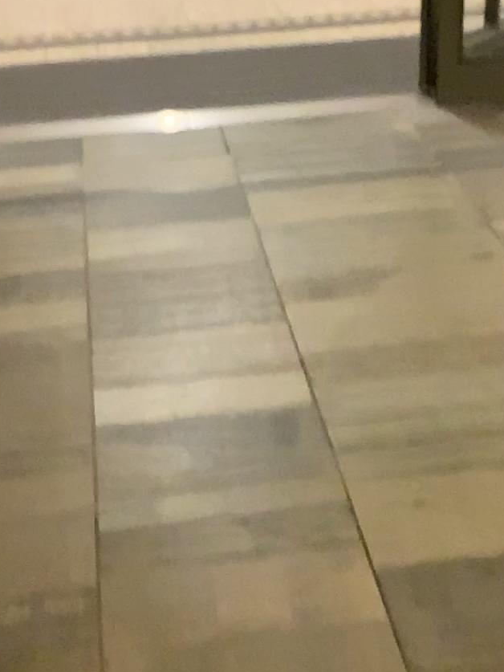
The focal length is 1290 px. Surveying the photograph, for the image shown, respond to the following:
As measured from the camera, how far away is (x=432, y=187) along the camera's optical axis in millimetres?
3673

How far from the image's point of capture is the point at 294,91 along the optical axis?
4453 mm

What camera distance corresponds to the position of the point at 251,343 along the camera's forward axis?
291cm

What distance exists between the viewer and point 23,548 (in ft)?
7.45

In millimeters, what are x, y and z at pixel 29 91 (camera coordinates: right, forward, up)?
(-784, 4498, 863)

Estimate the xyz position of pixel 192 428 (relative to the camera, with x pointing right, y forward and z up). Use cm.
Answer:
(-12, 260, -18)

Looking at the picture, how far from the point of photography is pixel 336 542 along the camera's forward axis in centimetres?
226

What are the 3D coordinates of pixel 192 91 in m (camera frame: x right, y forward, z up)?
(-0.21, 4.48, 0.86)

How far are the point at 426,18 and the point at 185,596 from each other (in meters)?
2.74

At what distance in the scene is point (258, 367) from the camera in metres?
2.81

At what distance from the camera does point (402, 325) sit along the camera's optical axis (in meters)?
2.95

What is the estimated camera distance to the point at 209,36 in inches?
193

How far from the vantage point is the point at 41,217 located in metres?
3.60
